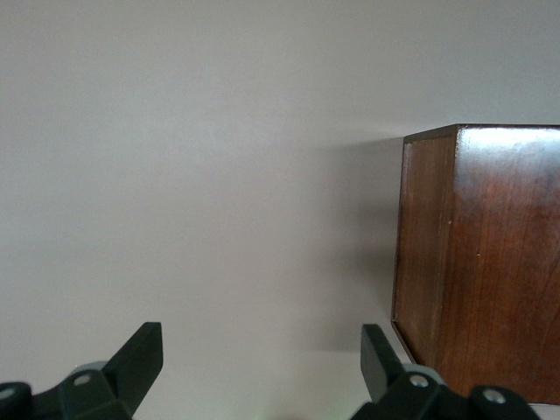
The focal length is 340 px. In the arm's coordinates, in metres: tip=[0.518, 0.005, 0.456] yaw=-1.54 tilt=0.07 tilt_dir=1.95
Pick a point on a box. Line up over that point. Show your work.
Box: at (476, 271)
Spot straight below the gripper: (293, 219)
Offset right in the image ≈ 0.225 m
Offset up in the image ≈ -0.038 m
Image right, in the arm's axes = (cos(yaw), sin(yaw)) = (cos(-1.54), sin(-1.54)) = (0.031, -1.000)
Image up, in the arm's axes = (-sin(yaw), cos(yaw)) = (1.000, 0.031)
Move = offset right · image right + offset up · image up = 0.225 · (0.031, -1.000) + (-0.038) · (1.000, 0.031) = (-0.031, -0.226) m
Goal = tip + move = (0.518, 0.005) + (-0.031, -0.226) = (0.487, -0.221) m
Distance to move = √((-0.031)² + (-0.226)²) = 0.228 m
Lined up already (within 0.02 m)? 0.228 ≥ 0.02, so no
